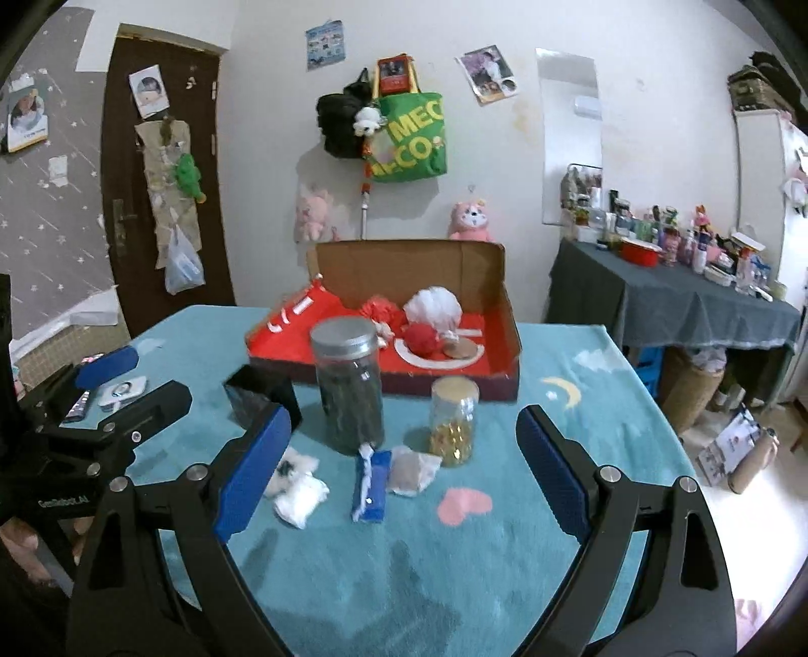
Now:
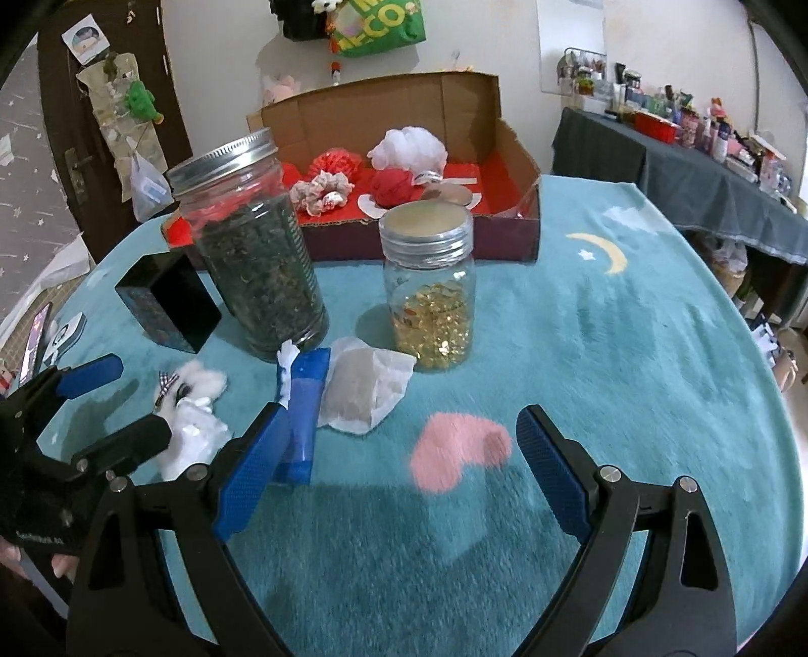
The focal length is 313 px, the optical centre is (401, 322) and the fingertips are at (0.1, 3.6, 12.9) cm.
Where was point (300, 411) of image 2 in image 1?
[376, 483]
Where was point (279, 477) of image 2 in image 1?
[364, 517]
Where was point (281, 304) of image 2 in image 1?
[364, 423]
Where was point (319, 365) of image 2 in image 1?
[385, 460]
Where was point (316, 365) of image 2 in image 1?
[384, 459]
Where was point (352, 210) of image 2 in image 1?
[393, 354]
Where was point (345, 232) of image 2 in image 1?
[395, 377]
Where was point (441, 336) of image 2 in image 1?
[456, 448]
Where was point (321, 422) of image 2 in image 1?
[388, 490]
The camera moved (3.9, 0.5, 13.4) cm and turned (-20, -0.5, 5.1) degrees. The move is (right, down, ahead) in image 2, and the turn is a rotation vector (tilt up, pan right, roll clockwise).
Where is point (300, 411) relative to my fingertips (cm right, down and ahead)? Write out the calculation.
In image 1: (376, 483)
Lens distortion: too large to triangulate
Depth ≈ 13.9 cm
Right of the camera ≈ -4.8 cm
Down from the camera ≈ 4.2 cm
From the fingertips = (right, down, depth) − fingertips = (-4.8, 4.2, 13.9) − (0.1, 3.6, 12.9) = (-4.9, 0.6, 1.0) cm
Would the fingertips close on that exact spot? maybe
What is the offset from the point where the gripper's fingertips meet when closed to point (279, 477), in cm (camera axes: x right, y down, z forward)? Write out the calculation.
In image 1: (364, 517)
Lens distortion: too large to triangulate
Depth ≈ 12.0 cm
Right of the camera ≈ -5.5 cm
Down from the camera ≈ 6.9 cm
From the fingertips = (right, down, depth) − fingertips = (-5.5, 6.9, 12.0) − (0.1, 3.6, 12.9) = (-5.6, 3.3, -0.9) cm
Would the fingertips close on that exact spot? no
